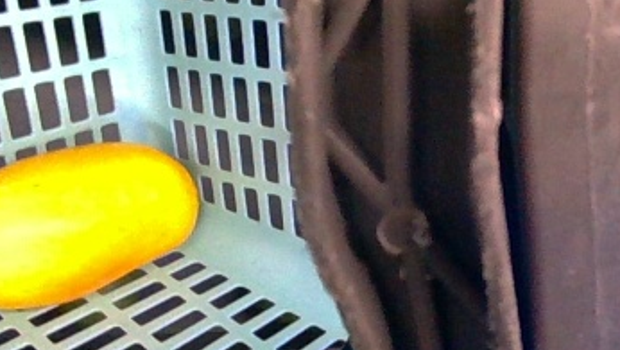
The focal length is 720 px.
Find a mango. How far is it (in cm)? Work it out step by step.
Position in the image: (58, 223)
Edges: (44, 152), (80, 297)
Size in pixels = sqrt((80 - 44)^2 + (297 - 152)^2) = 149 px
Physical size: about 6.2 cm
Distance from the camera = focal length * physical size / size in pixels = 720 * 6.2 / 149 = 30.0 cm
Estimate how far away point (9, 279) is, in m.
0.275
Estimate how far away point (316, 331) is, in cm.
29.6
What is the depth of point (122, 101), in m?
0.344
